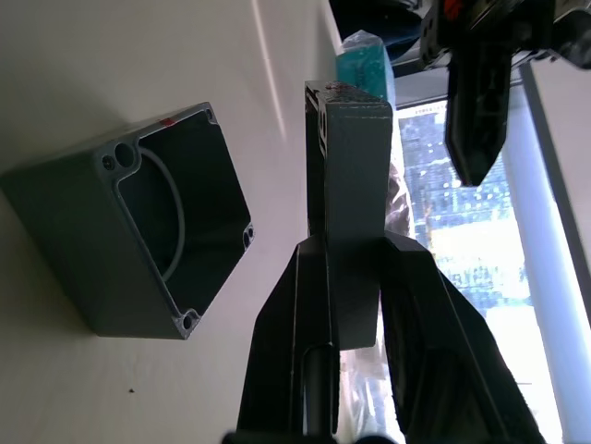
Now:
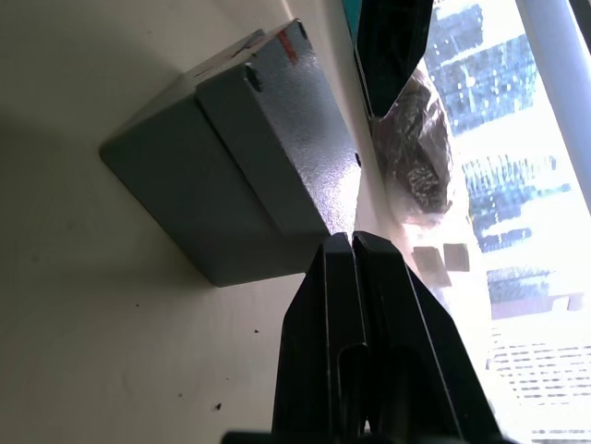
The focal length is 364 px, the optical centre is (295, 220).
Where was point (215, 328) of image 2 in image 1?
[80, 378]
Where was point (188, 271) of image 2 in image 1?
[67, 314]
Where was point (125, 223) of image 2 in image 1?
[5, 255]
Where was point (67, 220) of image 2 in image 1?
out of view
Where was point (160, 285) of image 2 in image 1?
[25, 322]
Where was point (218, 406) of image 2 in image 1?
out of view
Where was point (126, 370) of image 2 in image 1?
out of view
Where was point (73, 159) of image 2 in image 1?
out of view
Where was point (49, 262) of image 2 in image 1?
out of view
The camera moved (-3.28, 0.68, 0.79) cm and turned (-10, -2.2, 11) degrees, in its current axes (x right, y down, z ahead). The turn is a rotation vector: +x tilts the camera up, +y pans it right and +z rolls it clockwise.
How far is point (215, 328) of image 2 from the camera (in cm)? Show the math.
Match in image 1: (80, 378)
Lens distortion: small
Corrected for the turn = (80, 378) rotated by (10, 2.2, -11) degrees = (137, 338)
Disparity in x = 137 - 215 = -78 px
Pixels from centre = 137 - 295 = -158 px
Depth = (focal length * move right - pixels from centre * move ahead) / disparity = (364 * (-3.28) - (-158) * 0.79) / (-78) = (-1193.92 - (-124.82)) / (-78) = -1069.1 / (-78) = 13.7 cm
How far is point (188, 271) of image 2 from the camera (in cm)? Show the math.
Match in image 1: (67, 314)
Lens distortion: small
Corrected for the turn = (67, 314) rotated by (10, 2.2, -11) degrees = (109, 285)
Disparity in x = 109 - 188 = -79 px
Pixels from centre = 109 - 295 = -186 px
Depth = (focal length * move right - pixels from centre * move ahead) / disparity = (364 * (-3.28) - (-186) * 0.79) / (-79) = (-1193.92 - (-146.94)) / (-79) = -1046.98 / (-79) = 13.3 cm
